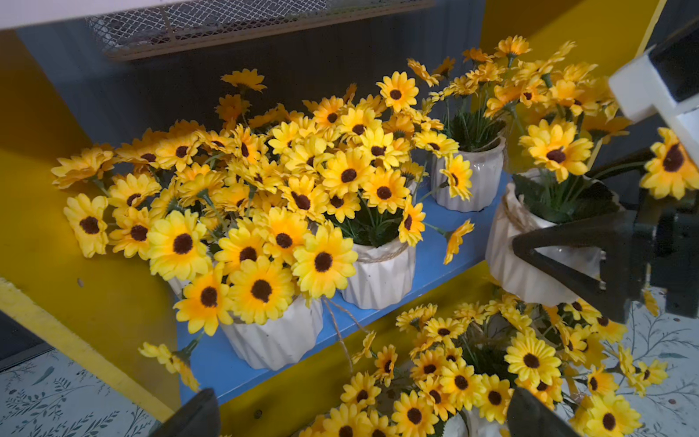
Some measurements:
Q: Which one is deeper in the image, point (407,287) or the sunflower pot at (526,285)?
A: Point (407,287)
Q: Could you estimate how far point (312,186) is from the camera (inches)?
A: 8.5 in
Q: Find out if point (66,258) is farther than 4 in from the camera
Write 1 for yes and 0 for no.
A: 1
